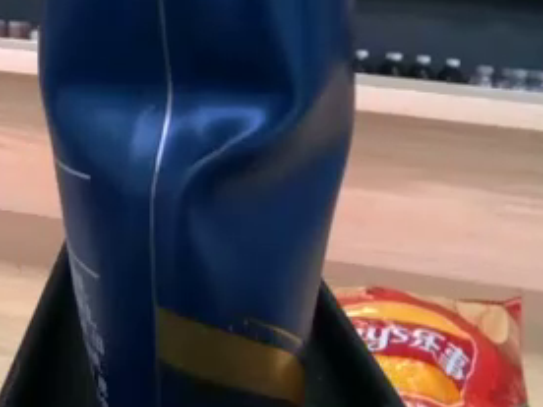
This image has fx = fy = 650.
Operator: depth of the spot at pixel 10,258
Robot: 540 millimeters.
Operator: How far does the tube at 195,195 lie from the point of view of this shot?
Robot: 59 millimeters.
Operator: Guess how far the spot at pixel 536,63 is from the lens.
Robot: 1935 millimeters.
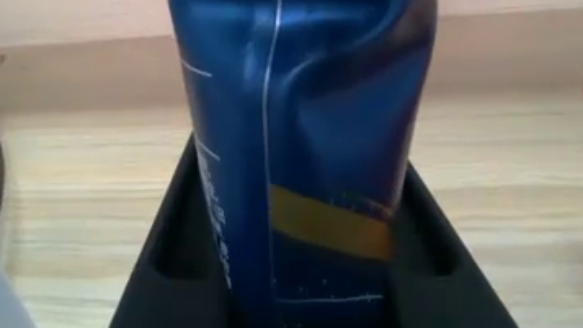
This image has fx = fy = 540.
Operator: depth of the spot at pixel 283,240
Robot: 69 millimeters.
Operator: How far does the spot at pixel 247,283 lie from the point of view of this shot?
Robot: 73 millimeters.
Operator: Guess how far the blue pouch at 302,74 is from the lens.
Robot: 56 millimeters.
